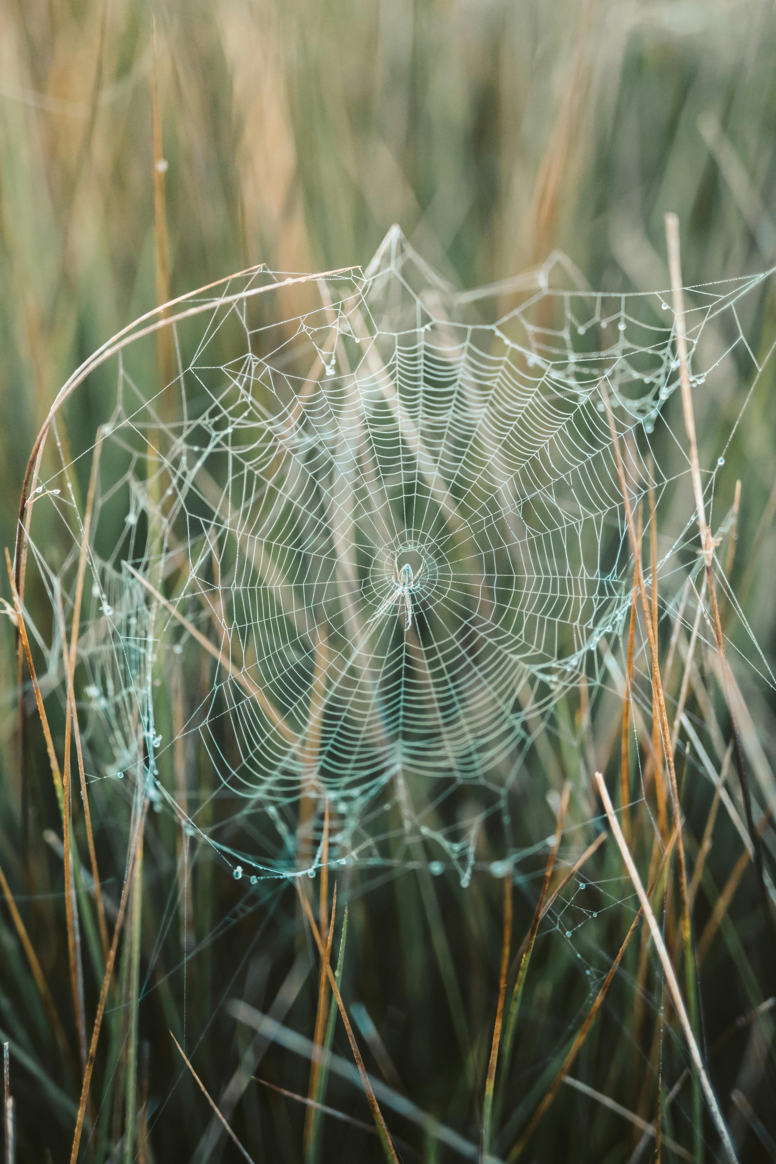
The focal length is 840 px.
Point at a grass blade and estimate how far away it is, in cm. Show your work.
Position in the image: (531, 946)
Opposite edges: (496, 1119), (568, 781)
Apparent size = √((568 - 496)² + (1119 - 781)²) = 346 px
Physical size ≈ 10.2 cm
Distance from the camera = focal length × physical size / apparent size = 840 × 10.2 / 346 = 24.8 cm
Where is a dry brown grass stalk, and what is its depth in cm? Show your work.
Position in the image: (162, 229)
Opposite edges: (151, 20), (165, 418)
Apparent size = √((165 - 151)² + (418 - 20)²) = 398 px
Physical size ≈ 13.2 cm
Distance from the camera = focal length × physical size / apparent size = 840 × 13.2 / 398 = 27.9 cm
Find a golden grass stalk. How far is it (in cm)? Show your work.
Position in the image: (663, 730)
Opposite edges: (599, 386), (698, 1143)
Apparent size = √((698 - 599)² + (1143 - 386)²) = 763 px
Physical size ≈ 21.7 cm
Distance from the camera = focal length × physical size / apparent size = 840 × 21.7 / 763 = 23.9 cm
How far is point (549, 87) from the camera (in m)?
0.348
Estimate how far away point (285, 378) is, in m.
0.321
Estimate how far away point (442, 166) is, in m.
0.357
